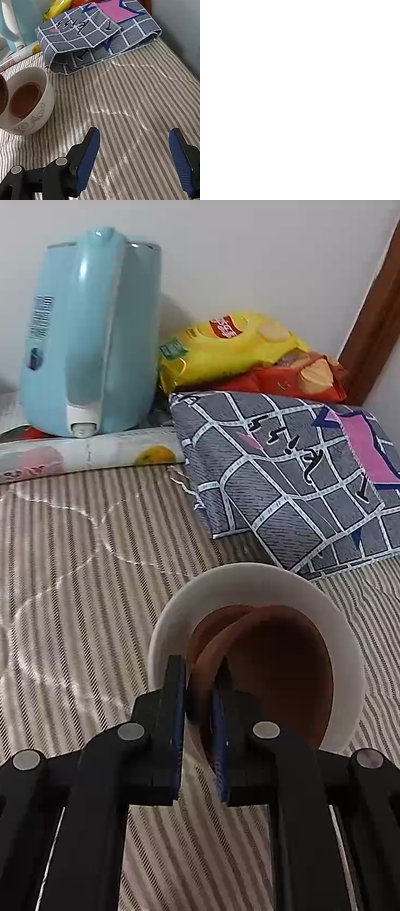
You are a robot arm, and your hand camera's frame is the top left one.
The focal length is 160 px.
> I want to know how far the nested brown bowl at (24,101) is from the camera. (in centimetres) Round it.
I'd estimate 25 centimetres.
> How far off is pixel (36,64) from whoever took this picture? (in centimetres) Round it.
Around 38 centimetres.
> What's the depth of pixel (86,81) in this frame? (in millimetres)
Somewhere near 294 millimetres.
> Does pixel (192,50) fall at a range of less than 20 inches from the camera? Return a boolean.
True
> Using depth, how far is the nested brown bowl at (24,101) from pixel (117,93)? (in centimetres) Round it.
Roughly 16 centimetres.
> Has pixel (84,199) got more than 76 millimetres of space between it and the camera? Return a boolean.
True
